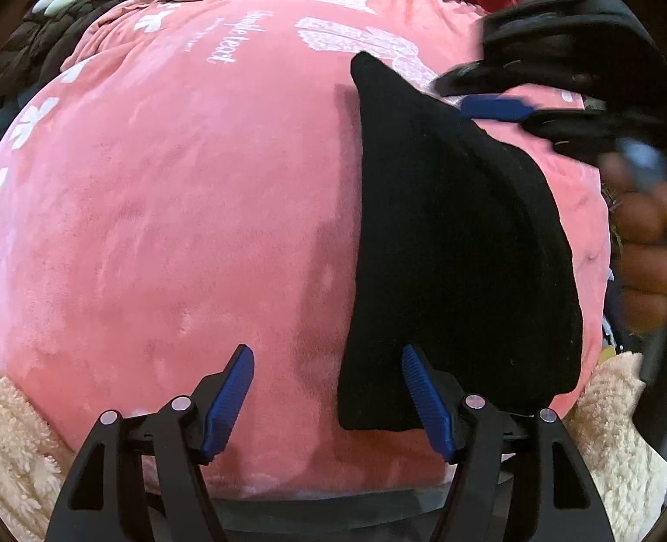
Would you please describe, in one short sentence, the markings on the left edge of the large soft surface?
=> There are white bow-like shapes along its left edge.
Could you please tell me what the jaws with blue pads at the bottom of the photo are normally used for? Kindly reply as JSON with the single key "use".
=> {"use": "gripping and holding objects"}
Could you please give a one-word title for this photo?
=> Gripper
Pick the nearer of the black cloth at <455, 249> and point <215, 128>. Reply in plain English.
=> The closer one is the black cloth at <455, 249>.
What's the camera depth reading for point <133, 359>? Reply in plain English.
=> It's roughly 11.2 cm from the lens.
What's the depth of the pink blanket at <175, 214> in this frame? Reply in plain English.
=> About 14.0 cm.
